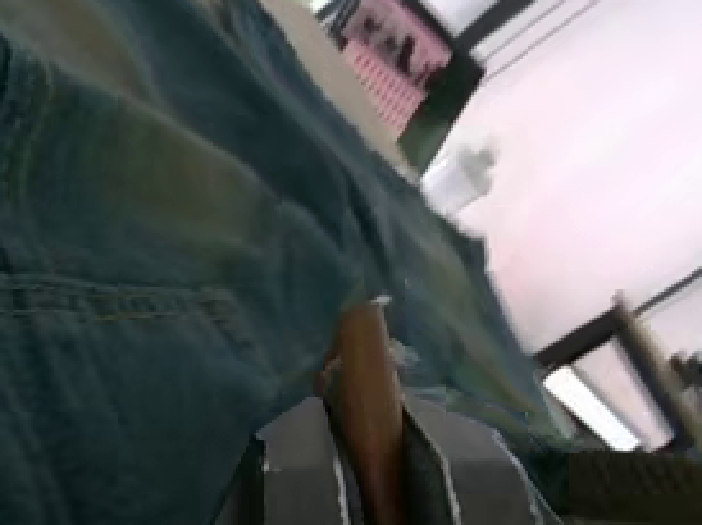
**Find the distance between pixel (34, 339) and the camera. [cm] No need to be exact. Number only.**
18

**How far is pixel (167, 98) from me, looking through this camera? [cm] No need to be exact. Number only.**
33

**Need to know if pixel (134, 154) is further from the camera than pixel (47, 464). (yes/no)**
Yes.

